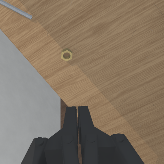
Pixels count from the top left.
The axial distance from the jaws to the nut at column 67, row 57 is 13.8 cm.
